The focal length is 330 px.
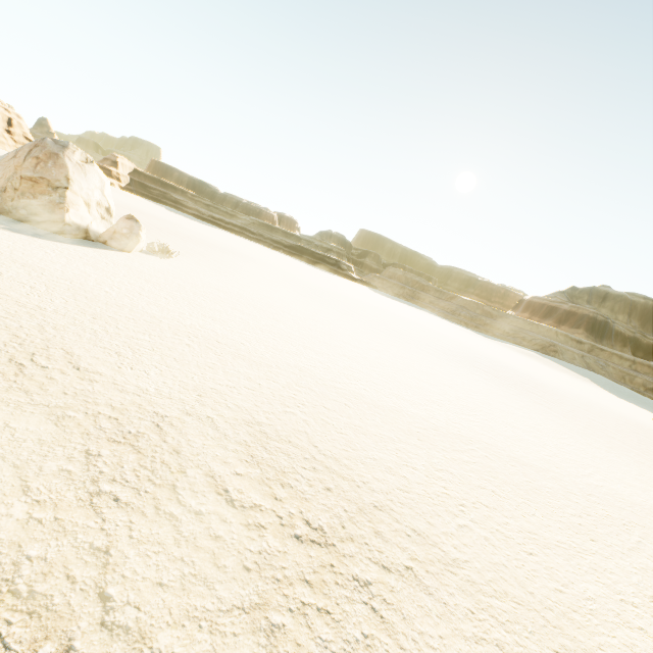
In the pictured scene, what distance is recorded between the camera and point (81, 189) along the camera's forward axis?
1520 cm

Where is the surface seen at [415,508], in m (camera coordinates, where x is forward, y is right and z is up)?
(5.37, 1.47, -3.00)

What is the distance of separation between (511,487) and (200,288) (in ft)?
44.4

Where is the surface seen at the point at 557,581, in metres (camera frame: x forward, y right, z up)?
(4.98, 3.53, -3.89)

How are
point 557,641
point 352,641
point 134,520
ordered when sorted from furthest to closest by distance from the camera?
point 557,641, point 134,520, point 352,641

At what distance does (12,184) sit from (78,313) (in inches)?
453

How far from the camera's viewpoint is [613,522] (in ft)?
25.2

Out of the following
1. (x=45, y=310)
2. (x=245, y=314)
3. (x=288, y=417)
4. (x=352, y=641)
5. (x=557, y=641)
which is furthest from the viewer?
(x=245, y=314)

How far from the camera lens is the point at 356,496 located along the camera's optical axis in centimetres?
510

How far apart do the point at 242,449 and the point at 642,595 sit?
7.07 m

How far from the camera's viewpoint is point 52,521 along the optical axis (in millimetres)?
3086

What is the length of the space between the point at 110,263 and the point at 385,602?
1427 centimetres

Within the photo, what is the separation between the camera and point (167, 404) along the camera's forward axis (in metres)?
5.53

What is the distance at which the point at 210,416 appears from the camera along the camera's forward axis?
566cm

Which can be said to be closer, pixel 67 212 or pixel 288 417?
pixel 288 417

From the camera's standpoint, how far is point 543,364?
60.5 m

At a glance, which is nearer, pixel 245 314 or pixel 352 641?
pixel 352 641

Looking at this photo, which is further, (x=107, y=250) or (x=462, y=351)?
(x=462, y=351)

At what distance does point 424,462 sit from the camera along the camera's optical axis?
701cm

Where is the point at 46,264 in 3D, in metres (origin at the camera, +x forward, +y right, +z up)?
(9.97, -8.55, 1.88)

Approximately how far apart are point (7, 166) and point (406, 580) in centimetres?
2086

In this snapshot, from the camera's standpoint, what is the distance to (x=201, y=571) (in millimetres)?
3162

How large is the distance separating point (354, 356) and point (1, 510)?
37.1 feet
